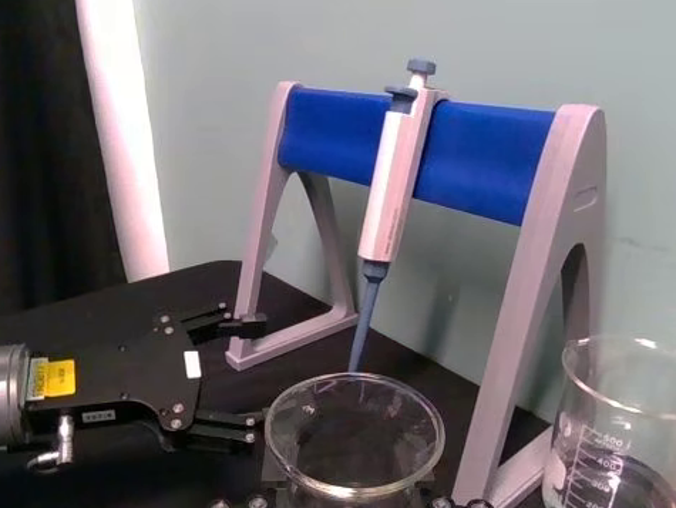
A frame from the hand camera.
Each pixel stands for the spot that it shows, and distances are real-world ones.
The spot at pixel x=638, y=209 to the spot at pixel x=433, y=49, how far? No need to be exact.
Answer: ~22 cm.
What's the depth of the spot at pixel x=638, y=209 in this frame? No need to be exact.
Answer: ~39 cm.
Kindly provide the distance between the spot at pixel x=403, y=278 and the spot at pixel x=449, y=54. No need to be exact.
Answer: ~22 cm.
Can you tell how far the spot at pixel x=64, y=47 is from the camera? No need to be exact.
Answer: ~89 cm.
